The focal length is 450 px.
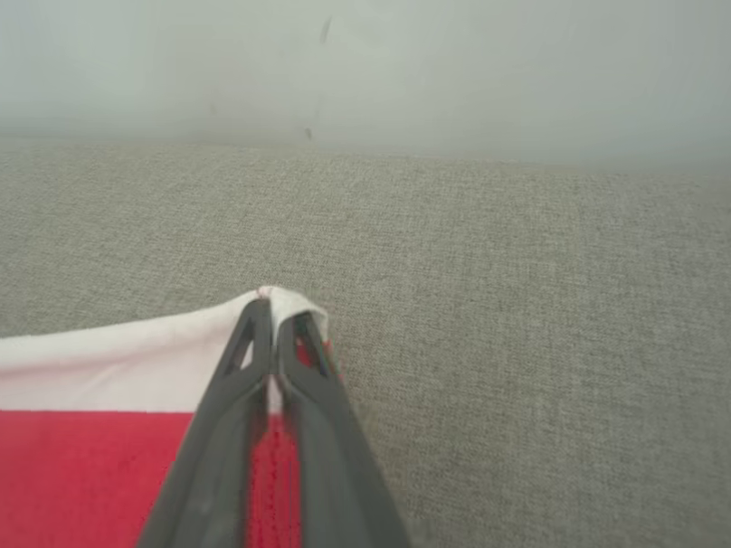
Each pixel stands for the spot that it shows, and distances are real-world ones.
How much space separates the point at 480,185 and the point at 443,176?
0.72 inches

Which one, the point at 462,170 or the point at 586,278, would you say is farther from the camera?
the point at 462,170

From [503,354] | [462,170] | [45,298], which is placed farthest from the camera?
[462,170]

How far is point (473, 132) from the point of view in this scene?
14.69 inches

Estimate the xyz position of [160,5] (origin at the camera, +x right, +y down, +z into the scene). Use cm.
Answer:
(-16.0, -21.1, 33.5)

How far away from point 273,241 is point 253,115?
241mm

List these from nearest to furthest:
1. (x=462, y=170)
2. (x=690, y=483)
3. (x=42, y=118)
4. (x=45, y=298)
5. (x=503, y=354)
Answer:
1. (x=690, y=483)
2. (x=503, y=354)
3. (x=45, y=298)
4. (x=462, y=170)
5. (x=42, y=118)

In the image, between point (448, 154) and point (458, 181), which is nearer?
point (458, 181)

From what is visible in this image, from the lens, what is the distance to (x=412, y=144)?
39.2 cm

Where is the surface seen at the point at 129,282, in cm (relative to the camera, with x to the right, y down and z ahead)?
(-10.9, 0.3, 19.2)

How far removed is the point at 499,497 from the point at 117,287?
0.17m

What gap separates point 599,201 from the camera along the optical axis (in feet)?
0.69

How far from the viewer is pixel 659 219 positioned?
0.20m

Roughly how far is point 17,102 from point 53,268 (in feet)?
1.22

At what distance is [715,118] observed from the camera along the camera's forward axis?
330 millimetres

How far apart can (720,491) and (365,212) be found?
157 mm

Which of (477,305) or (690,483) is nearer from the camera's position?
(690,483)

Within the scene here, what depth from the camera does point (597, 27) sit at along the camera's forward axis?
0.990ft

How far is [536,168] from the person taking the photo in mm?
230

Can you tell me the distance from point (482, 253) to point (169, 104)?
13.81 inches

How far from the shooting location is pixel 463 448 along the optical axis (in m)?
0.14

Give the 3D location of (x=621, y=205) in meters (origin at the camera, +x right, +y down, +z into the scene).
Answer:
(0.107, -0.028, 0.207)

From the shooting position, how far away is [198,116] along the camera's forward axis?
16.17 inches
